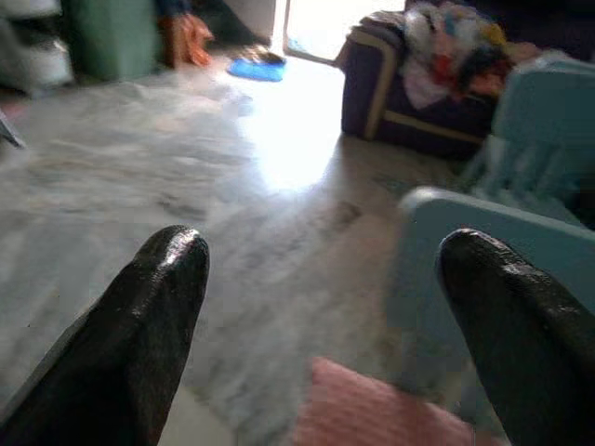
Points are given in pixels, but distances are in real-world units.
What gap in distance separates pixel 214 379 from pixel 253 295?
253mm

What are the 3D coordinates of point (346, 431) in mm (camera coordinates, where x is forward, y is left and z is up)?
(465, -56, -260)

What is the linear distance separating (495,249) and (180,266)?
0.073 meters

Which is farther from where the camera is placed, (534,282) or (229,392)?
(229,392)

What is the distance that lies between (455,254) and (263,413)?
33.50 inches

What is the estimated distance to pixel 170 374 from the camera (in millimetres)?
77

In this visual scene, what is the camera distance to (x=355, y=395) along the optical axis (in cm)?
50.4

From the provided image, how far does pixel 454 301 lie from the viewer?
10.0 centimetres

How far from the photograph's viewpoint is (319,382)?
20.77 inches

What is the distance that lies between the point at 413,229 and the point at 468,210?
0.059 metres

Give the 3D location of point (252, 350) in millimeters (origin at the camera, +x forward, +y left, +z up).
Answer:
(926, 119, -317)

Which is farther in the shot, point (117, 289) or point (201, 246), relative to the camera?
point (201, 246)

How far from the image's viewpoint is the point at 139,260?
86mm

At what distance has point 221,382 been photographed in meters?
0.864

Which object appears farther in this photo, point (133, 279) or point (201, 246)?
point (201, 246)

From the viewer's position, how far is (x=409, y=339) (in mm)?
491

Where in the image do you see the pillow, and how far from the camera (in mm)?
[372, 419], 476 mm

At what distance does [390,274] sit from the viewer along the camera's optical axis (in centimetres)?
45.3
